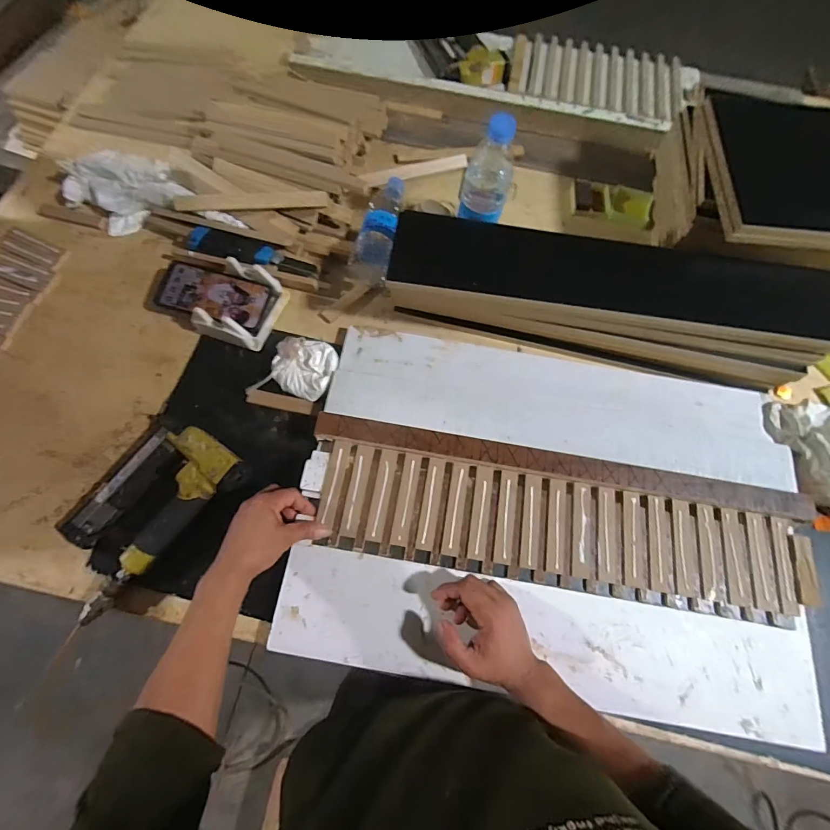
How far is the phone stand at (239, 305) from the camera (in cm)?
58.8
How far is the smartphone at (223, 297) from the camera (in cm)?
58.6
